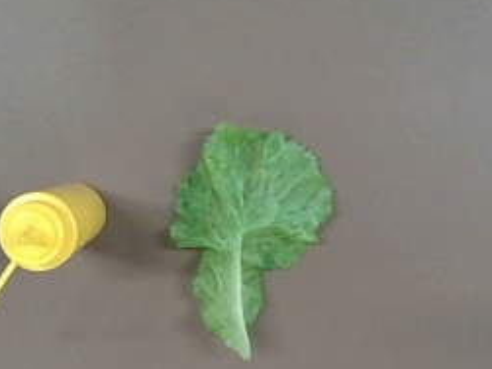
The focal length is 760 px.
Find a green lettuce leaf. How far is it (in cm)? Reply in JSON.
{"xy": [257, 195], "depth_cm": 57.4}
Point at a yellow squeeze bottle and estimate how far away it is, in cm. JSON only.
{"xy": [48, 224], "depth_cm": 44.2}
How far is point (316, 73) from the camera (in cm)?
57.6
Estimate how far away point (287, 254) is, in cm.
59.3
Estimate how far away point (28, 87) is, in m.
0.578
